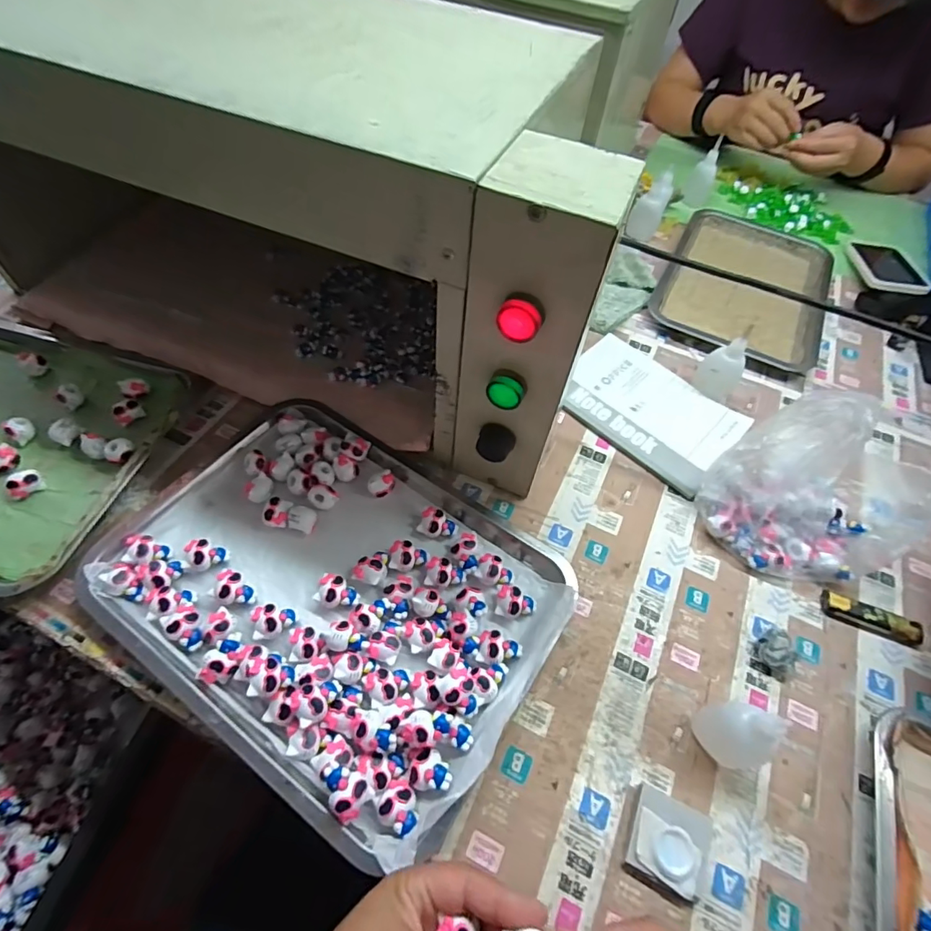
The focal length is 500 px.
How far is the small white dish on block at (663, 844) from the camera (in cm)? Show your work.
Endpoints: (641, 784), (693, 904)
Physical size ≈ 8.9 cm
Size in the image = √((693 − 641)² + (904 − 784)²) = 131 px
Depth = focal length × physical size / size in the image = 500 × 8.9 / 131 = 34.0 cm
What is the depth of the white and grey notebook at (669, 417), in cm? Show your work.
Endpoints: (579, 357), (719, 457)
Physical size ≈ 19.5 cm
Size in the image = √((719 − 579)² + (457 − 357)²) = 172 px
Depth = focal length × physical size / size in the image = 500 × 19.5 / 172 = 56.7 cm
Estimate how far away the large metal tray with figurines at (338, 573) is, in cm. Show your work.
Endpoints: (107, 536), (435, 851)
Physical size ≈ 38.2 cm
Size in the image = √((435 − 107)² + (851 − 536)²) = 455 px
Depth = focal length × physical size / size in the image = 500 × 38.2 / 455 = 42.0 cm
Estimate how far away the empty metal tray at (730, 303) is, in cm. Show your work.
Endpoints: (659, 278), (821, 338)
Physical size ≈ 24.7 cm
Size in the image = √((821 − 659)² + (338 − 278)²) = 173 px
Depth = focal length × physical size / size in the image = 500 × 24.7 / 173 = 71.4 cm
